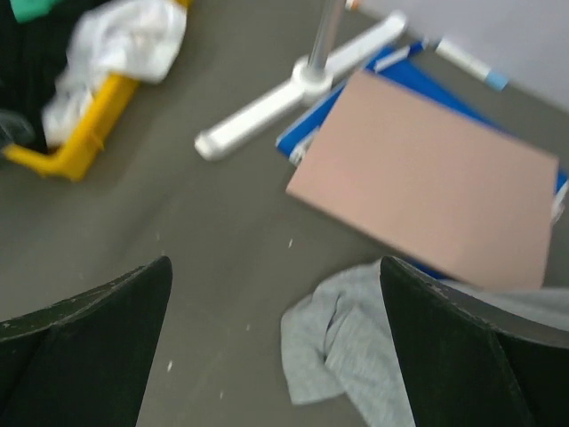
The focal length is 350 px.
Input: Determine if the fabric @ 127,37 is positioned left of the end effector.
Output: yes
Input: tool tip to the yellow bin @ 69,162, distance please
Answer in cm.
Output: 34.0
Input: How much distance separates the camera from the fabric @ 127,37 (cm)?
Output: 41.1
